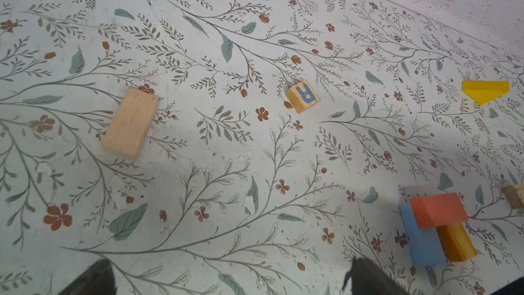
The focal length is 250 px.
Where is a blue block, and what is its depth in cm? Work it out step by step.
Pixel: (424, 243)
Endpoints: (407, 239), (436, 231)
Size in the image = sqrt((436 - 407)**2 + (239 - 231)**2) = 30 px
True size ~ 3.3 cm
Distance = focal length * true size / size in the image = 250 * 3.3 / 30 = 27.5 cm
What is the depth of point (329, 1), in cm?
43.4
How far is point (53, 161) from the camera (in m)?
0.206
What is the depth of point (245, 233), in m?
0.228
